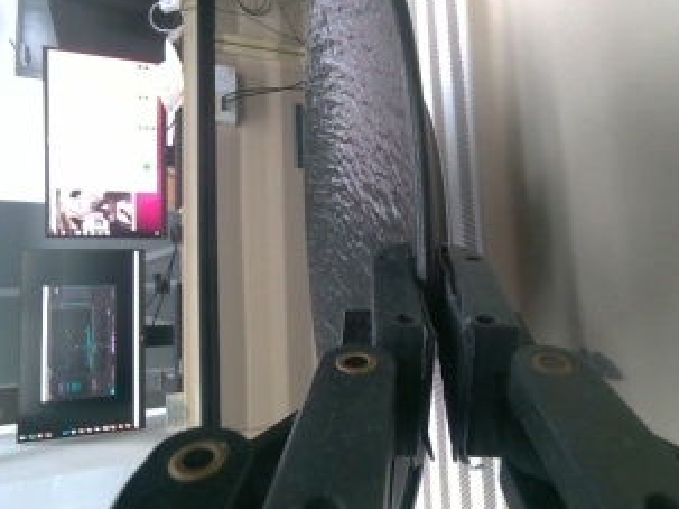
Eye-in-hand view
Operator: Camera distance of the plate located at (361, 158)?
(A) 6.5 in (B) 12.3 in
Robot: A
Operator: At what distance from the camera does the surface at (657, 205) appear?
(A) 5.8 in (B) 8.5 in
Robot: A
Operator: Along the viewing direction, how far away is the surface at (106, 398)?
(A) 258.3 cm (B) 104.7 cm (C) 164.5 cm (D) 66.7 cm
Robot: C
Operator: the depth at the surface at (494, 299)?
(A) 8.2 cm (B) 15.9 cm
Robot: A
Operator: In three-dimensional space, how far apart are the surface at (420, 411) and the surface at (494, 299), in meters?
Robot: 0.023 m
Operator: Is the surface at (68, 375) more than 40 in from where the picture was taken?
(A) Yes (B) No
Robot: A
